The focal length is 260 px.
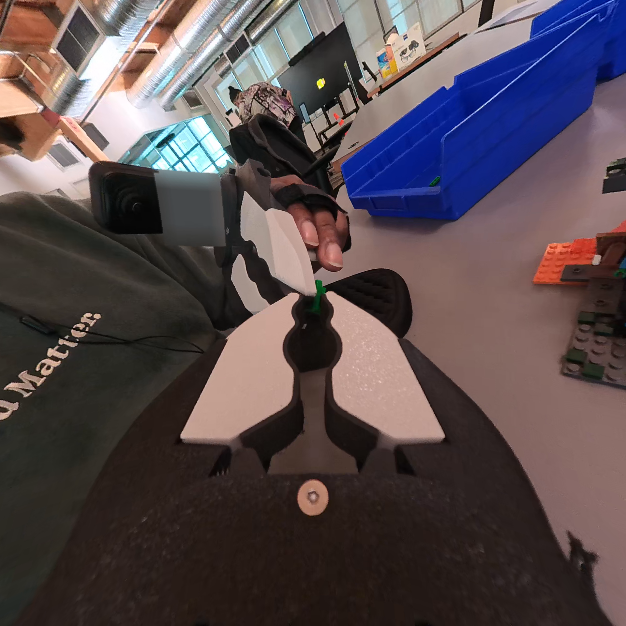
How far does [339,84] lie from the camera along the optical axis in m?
4.624

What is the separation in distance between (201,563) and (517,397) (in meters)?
0.190

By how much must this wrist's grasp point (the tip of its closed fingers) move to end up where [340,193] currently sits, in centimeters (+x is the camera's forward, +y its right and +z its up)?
(55.7, 7.3, 31.0)

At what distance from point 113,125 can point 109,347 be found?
20.599 ft

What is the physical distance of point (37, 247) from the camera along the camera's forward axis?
0.267 metres

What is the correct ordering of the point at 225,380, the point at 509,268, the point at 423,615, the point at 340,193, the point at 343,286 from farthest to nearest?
the point at 340,193 → the point at 343,286 → the point at 509,268 → the point at 225,380 → the point at 423,615

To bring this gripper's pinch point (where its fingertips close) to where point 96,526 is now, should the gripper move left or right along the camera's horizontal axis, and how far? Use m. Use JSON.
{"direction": "left", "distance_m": 0.040}

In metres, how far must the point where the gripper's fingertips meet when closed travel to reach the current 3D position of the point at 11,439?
0.227

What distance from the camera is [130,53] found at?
366.8 cm

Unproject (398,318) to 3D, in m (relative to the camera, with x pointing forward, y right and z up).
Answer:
(0.244, 0.079, -0.005)

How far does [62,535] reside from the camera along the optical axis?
0.556ft

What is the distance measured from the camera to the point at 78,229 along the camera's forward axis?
0.302m

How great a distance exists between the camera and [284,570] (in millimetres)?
41

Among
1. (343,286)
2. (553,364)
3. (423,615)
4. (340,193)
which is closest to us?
(423,615)

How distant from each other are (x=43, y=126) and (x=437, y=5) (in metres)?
6.692

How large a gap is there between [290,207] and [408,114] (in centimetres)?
44.6

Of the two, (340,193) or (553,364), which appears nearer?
(553,364)

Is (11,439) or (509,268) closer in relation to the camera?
(11,439)

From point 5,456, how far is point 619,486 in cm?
34.5

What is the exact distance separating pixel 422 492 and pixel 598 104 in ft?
1.872

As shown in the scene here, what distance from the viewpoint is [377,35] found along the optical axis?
497.5 centimetres

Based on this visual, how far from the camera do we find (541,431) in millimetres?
146

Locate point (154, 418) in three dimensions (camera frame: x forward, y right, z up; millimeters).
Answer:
(68, -41, -27)

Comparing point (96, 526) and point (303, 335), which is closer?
point (96, 526)

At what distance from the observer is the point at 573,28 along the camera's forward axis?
333 mm

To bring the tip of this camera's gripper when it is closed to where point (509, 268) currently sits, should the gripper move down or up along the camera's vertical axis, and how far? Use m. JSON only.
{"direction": "up", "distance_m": 0.032}

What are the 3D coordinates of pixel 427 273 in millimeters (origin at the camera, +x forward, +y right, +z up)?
(291, 127, 44)
